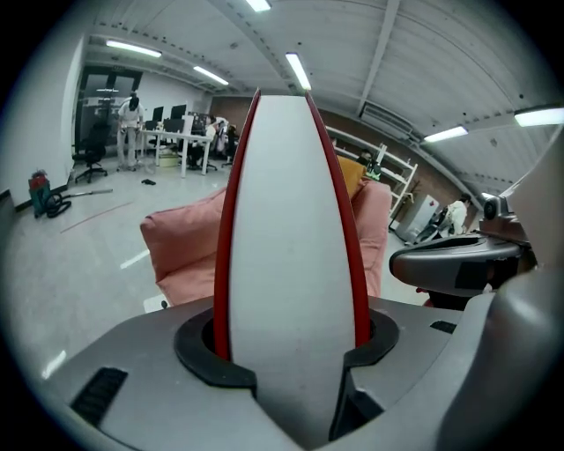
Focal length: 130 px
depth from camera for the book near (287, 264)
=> 75 millimeters
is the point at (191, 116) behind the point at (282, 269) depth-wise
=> Yes
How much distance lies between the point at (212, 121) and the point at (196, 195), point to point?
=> 1815 millimeters
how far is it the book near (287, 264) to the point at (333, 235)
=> 33 millimeters
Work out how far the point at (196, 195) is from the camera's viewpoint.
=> 1612 millimeters
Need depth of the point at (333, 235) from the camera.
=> 80 millimeters
